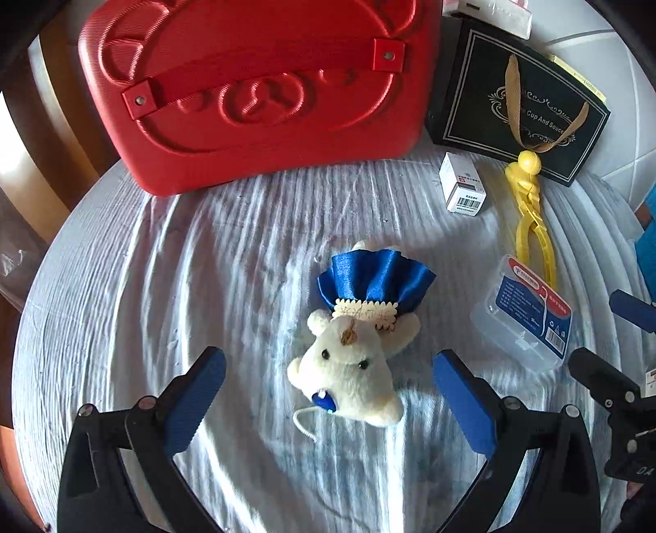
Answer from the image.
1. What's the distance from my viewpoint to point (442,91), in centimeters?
21.5
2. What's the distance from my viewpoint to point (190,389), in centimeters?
7.5
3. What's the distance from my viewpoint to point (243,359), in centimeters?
15.2
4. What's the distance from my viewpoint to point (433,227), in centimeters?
20.2
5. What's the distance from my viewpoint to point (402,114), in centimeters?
17.7
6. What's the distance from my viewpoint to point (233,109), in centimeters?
14.7
